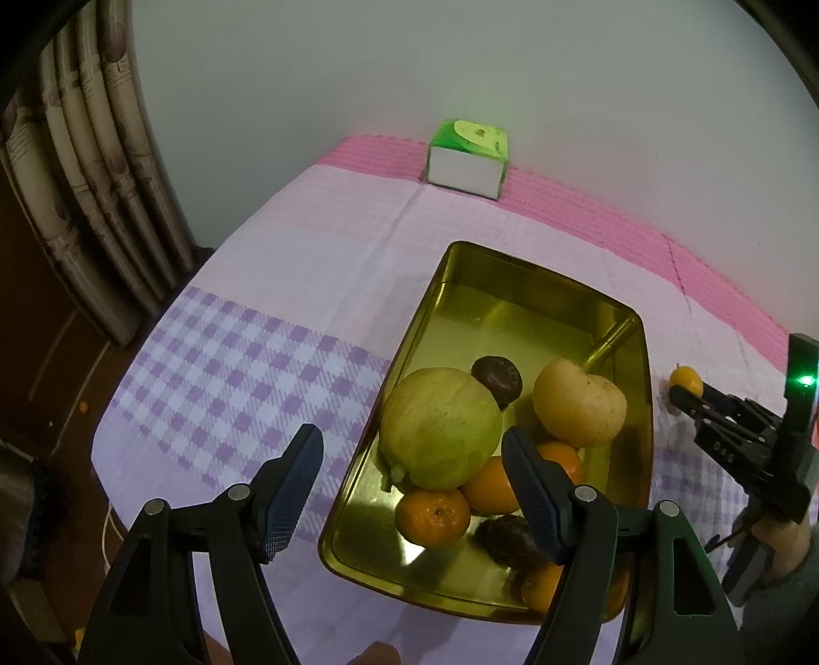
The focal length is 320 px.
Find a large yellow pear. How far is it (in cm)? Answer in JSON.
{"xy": [439, 433], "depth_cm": 13.9}
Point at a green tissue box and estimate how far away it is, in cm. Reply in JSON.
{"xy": [467, 155], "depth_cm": 31.7}
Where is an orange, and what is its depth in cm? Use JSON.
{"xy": [428, 518], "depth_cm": 14.3}
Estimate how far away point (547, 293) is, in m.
0.241
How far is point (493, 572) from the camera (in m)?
0.153
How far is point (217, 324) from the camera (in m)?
0.227
